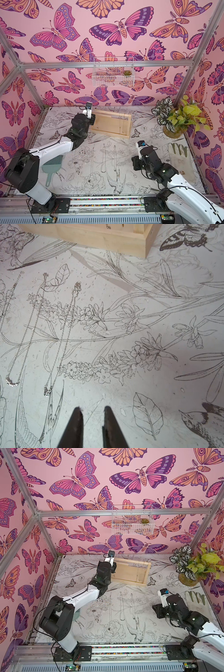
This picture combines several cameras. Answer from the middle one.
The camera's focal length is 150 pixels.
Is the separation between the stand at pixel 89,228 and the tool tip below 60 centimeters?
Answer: yes
